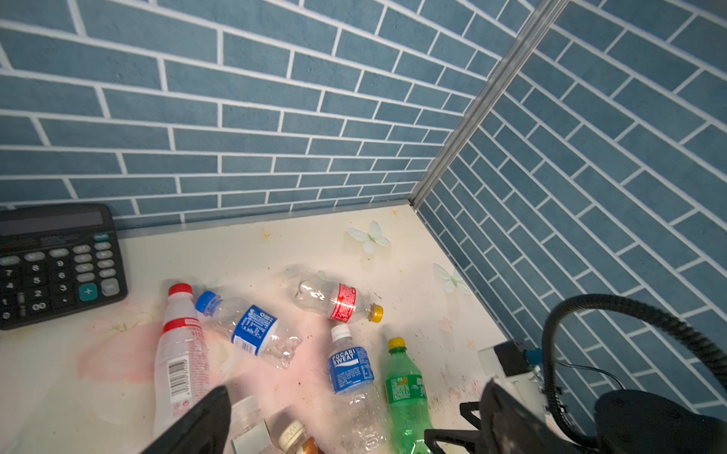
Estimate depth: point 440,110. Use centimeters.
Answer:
It's about 59.5 centimeters away.
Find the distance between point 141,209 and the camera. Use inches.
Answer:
Close to 16.9 inches.
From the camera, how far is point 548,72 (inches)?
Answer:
Estimated at 20.8 inches.
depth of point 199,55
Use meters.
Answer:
Looks like 0.311 meters.
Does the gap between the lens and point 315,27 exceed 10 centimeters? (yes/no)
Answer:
yes
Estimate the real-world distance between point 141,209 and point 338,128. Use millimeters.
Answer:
Best guess: 368 millimeters.
